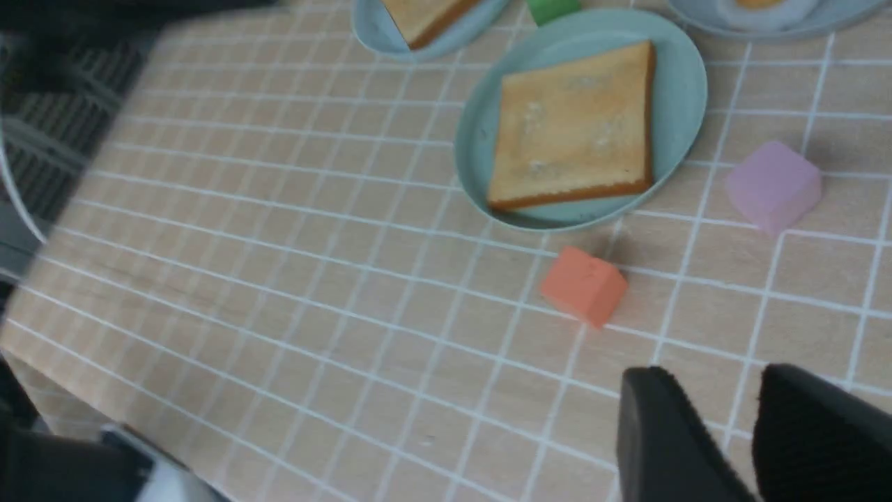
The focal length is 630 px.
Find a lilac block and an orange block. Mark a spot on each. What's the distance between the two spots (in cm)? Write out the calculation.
Lilac block: at (772, 184), depth: about 35.2 cm
Orange block: at (585, 285), depth: about 38.1 cm
Offset across the image: about 11.3 cm
Depth offset = 38.1 - 35.2 = 2.9 cm
Total distance = sqrt(offset across the image^2 + depth offset^2) = sqrt(11.3^2 + 2.9^2) = 11.7 cm
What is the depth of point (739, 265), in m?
0.375
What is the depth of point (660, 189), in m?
0.420
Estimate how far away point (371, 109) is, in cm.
59.7
